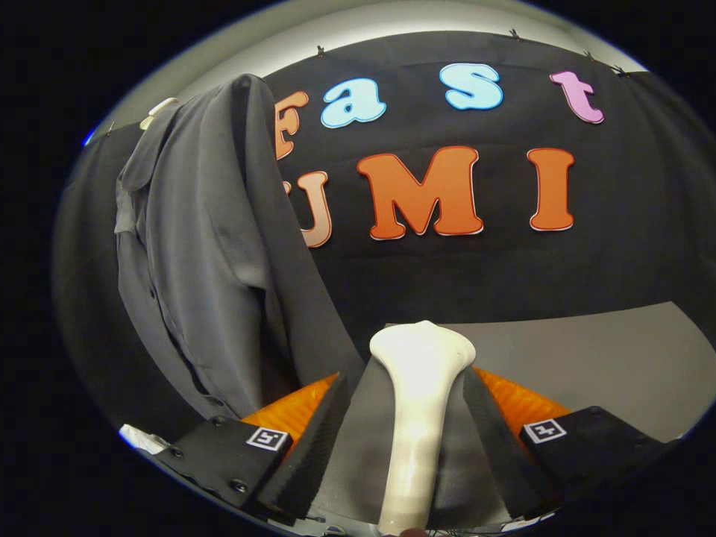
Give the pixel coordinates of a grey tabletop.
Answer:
(592,358)

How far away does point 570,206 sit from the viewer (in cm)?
55.6

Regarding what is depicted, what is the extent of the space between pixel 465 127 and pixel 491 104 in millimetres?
146

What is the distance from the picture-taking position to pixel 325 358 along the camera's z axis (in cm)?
24.2

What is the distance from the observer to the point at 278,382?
20.3 cm

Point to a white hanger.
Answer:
(156, 110)

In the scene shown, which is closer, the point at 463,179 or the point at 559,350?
the point at 559,350

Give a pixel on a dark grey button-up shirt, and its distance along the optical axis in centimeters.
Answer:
(212,247), 15.7 centimeters

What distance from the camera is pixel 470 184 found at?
0.676 meters

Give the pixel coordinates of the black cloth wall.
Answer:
(667, 239)

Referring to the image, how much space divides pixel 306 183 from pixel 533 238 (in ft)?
2.820

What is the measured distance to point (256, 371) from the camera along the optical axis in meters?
0.176

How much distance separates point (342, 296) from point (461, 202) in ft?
2.139

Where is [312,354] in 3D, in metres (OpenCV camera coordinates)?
(-0.049, 0.097, 0.230)

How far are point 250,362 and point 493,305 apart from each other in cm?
89.1

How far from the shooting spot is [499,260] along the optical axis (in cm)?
74.3

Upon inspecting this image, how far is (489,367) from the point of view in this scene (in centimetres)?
23.7

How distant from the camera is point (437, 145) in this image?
65.9cm

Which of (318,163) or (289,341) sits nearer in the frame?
(289,341)

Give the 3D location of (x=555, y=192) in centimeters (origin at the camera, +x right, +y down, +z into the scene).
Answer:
(61.8, -29.9, 56.4)

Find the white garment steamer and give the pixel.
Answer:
[421,358]

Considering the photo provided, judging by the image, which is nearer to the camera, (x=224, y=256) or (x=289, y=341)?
(x=224, y=256)
